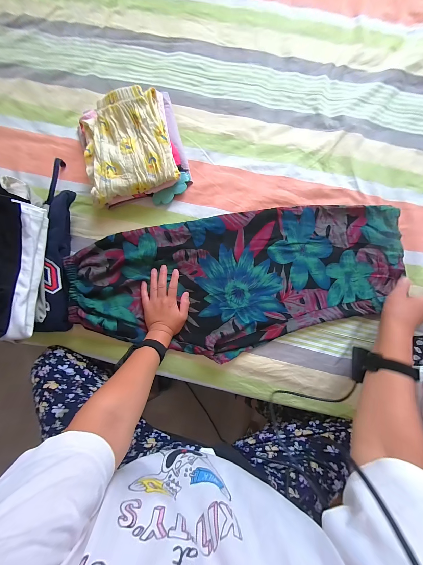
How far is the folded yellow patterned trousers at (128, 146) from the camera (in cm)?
47.1
